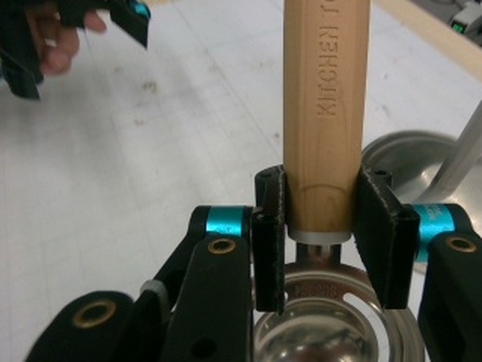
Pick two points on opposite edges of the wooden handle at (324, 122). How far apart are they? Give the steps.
Real size ≈ 2.2 cm
Endpoints: (283, 122), (362, 122)
Size in pixels = 362 − 283 = 79 px
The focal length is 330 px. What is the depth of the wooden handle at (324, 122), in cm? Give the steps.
Depth = focal length × real size / size in pixels = 330 × 2.2 / 79 = 9.2 cm
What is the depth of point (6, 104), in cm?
33.7
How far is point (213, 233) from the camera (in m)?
0.08
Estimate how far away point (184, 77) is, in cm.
36.6
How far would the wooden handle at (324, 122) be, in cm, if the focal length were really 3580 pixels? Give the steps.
Depth = focal length × real size / size in pixels = 3580 × 2.2 / 79 = 99.7 cm
